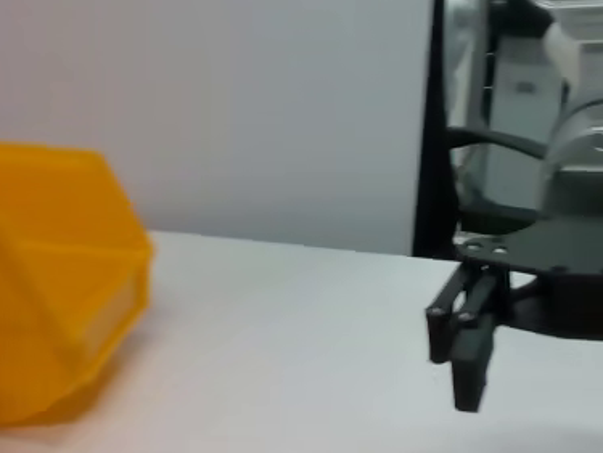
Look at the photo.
**Question:** Tell me which of the point at (232, 52) and the point at (537, 45) sits nearer to the lens.
Options: the point at (537, 45) | the point at (232, 52)
**Answer:** the point at (232, 52)

**Question:** Give me the range from the camera to the point at (317, 164).
Options: 0.421 m | 0.868 m | 0.099 m | 0.204 m
**Answer:** 0.868 m

**Question:** How far does the point at (537, 405) lie from the point of view of this shot?
Options: 0.989 m | 0.574 m
**Answer:** 0.574 m

**Question:** How much distance separates the camera from the point at (7, 444)?
Options: 1.996 m | 0.508 m | 1.007 m | 3.958 m
**Answer:** 0.508 m

**Question:** Tell me the distance between the point at (537, 405) and the point at (537, 45).
Options: 4.240 m | 2.123 m
**Answer:** 2.123 m

**Question:** How much distance lies between the point at (404, 15) and the point at (7, 444), point to point?
Options: 1.536 m | 0.489 m | 0.867 m
**Answer:** 0.489 m

